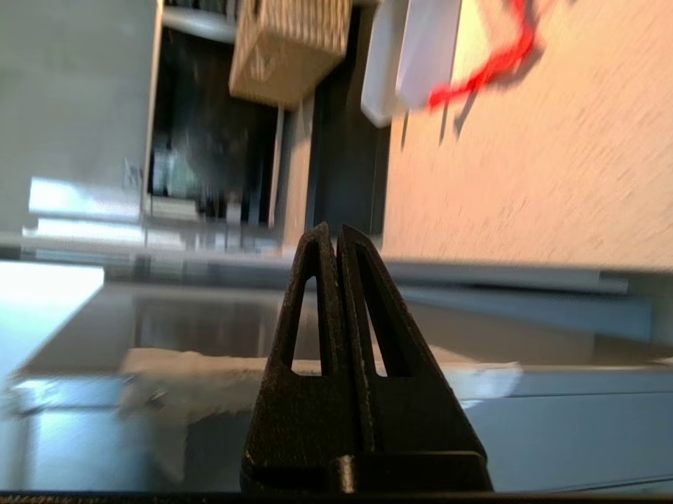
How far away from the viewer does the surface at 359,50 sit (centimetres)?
approx. 72.6 cm
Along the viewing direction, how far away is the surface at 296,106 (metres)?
approx. 0.999 m
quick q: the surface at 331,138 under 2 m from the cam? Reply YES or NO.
YES
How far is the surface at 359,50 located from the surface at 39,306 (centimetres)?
approx. 61.7 cm
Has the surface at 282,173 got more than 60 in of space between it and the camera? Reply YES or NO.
NO
